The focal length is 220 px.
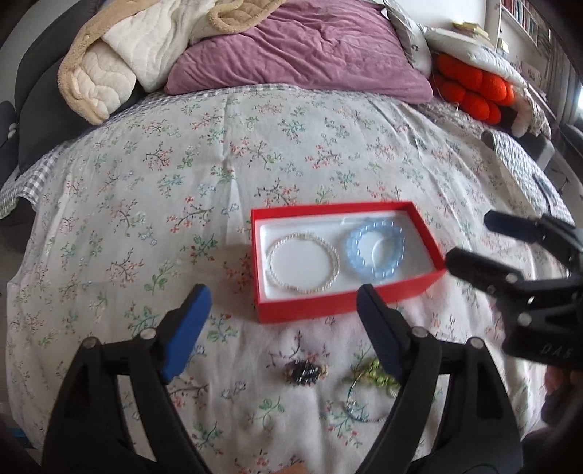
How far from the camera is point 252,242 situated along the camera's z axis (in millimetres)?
184

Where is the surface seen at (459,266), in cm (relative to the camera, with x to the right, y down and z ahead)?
(10.2, 2.1, 9.7)

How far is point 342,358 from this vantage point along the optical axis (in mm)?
172

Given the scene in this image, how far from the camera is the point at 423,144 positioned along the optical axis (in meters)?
0.36

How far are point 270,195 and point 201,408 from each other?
251mm

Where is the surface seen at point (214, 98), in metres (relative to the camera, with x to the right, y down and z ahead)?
(-0.143, -0.275, 0.400)

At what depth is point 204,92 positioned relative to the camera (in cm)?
45.7

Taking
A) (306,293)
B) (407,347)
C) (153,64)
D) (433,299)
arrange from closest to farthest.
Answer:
(407,347)
(306,293)
(433,299)
(153,64)

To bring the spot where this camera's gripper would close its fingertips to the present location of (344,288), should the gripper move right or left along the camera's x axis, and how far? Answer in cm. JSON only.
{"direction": "right", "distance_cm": 5.3}

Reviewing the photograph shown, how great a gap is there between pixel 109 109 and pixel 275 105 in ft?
1.54

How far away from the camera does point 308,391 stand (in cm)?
15.5

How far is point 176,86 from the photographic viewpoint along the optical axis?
1.513 feet

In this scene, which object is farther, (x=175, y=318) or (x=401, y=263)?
(x=401, y=263)

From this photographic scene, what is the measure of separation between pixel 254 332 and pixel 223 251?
94 millimetres

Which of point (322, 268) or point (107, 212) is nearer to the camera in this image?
point (322, 268)

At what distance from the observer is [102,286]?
198 millimetres

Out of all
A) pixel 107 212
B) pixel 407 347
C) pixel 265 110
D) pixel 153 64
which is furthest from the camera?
pixel 153 64

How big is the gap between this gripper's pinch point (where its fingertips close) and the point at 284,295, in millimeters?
49

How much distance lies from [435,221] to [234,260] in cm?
27.9

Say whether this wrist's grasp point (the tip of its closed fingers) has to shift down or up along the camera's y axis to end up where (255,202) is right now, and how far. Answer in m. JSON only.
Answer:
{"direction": "up", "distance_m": 0.067}

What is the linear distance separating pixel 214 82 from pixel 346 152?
400 millimetres

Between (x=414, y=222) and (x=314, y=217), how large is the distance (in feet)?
0.38

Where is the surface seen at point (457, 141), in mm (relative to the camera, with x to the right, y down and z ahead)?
(413, -206, 375)

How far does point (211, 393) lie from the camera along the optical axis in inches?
5.74

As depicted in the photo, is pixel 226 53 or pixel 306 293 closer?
pixel 306 293

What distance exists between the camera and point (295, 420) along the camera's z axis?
0.451ft

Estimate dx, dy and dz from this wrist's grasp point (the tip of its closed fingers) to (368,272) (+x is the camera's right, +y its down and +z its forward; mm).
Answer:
(76, 3, 53)
